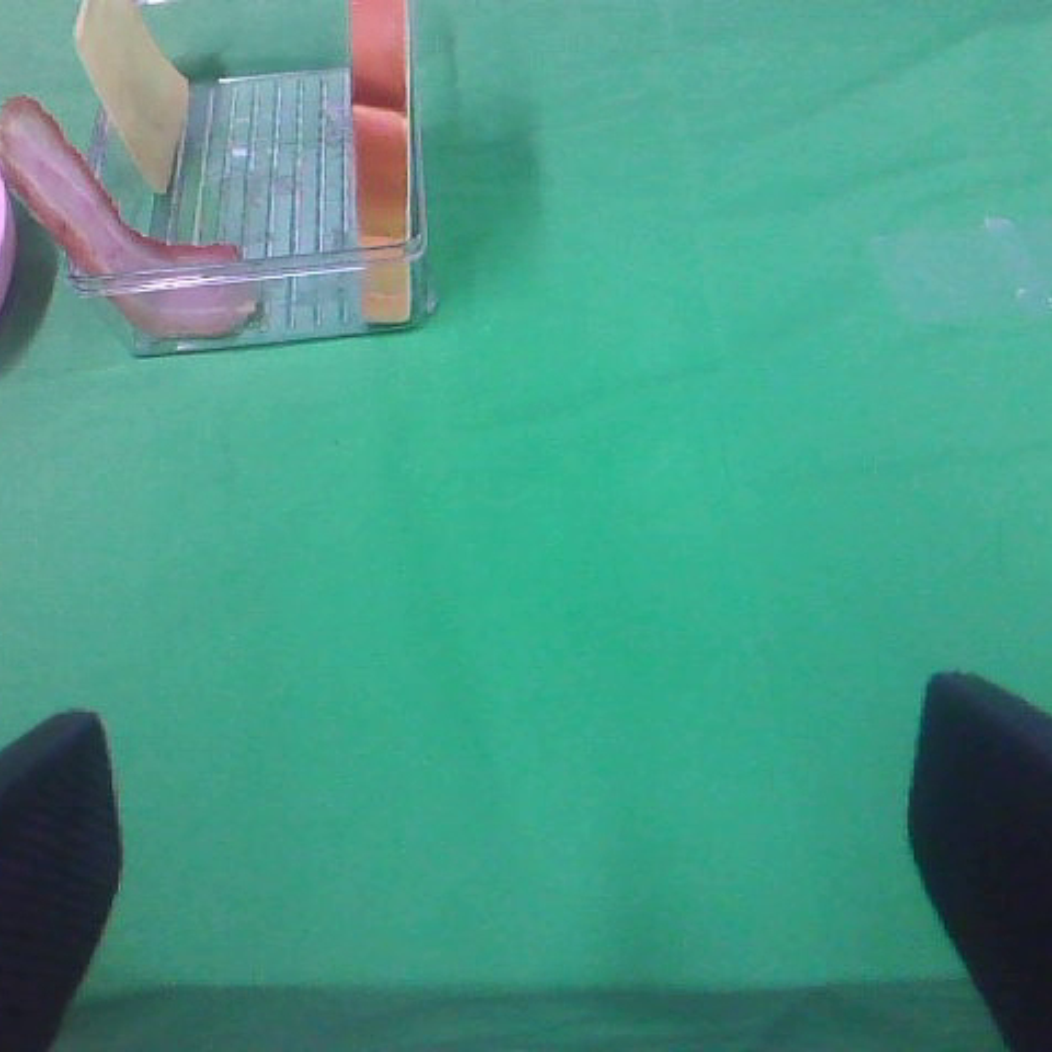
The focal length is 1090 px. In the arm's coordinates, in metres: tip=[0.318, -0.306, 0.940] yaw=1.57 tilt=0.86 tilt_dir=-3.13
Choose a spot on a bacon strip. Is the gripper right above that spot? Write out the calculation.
Bacon strip: pixel (51, 176)
Spot straight below the gripper: (484, 956)
Offset right in the picture ≈ -0.153 m
Offset up in the picture ≈ 0.252 m
Picture right, in the arm's axes = (cos(yaw), sin(yaw)) = (cos(1.57), sin(1.57)) = (0.001, 1.000)
Picture up, in the arm's axes = (-sin(yaw), cos(yaw)) = (-1.000, 0.001)
Move = offset right · picture right + offset up · picture up = -0.153 · (0.001, 1.000) + 0.252 · (-1.000, 0.001) = (-0.252, -0.153) m
Goal = tip + move = (0.318, -0.306) + (-0.252, -0.153) = (0.066, -0.459) m
Distance to move = √((-0.252)² + (-0.153)²) = 0.295 m
Lined up (within 0.02 m)? 0.295 ≥ 0.02, so no
